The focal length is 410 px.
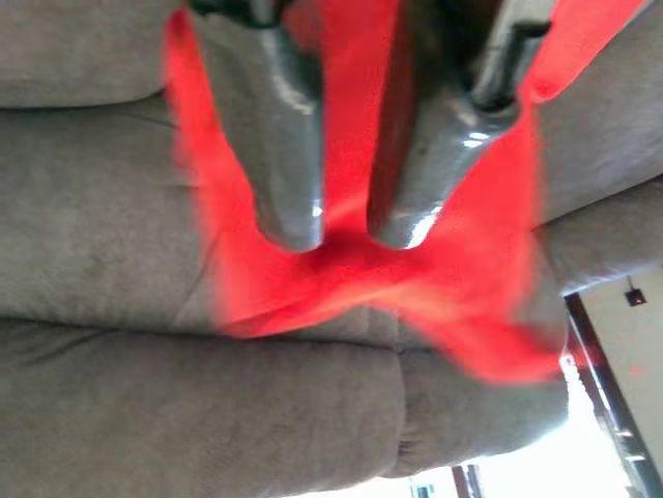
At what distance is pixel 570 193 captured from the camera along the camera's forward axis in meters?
0.94

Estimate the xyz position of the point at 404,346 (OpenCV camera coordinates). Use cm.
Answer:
(12.9, 18.7, 77.7)

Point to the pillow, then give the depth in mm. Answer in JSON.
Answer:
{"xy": [353, 259], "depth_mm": 113}

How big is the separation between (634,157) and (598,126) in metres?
0.20

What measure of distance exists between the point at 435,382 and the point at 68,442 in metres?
0.60

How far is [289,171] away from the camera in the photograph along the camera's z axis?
6.4 cm

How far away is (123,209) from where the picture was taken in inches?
16.76

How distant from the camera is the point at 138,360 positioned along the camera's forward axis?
0.43 metres

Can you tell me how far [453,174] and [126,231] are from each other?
43.5 cm

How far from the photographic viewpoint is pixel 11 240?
1.214ft

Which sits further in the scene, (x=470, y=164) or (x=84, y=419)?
(x=84, y=419)

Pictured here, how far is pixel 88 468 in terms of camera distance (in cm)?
37.6

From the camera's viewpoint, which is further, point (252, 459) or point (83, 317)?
point (252, 459)

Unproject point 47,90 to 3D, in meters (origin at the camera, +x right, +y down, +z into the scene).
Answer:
(-0.282, -0.152, 0.396)

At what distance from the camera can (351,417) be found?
2.016ft

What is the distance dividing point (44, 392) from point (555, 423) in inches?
42.98

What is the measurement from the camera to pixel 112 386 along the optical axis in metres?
0.40

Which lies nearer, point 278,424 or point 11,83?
point 11,83
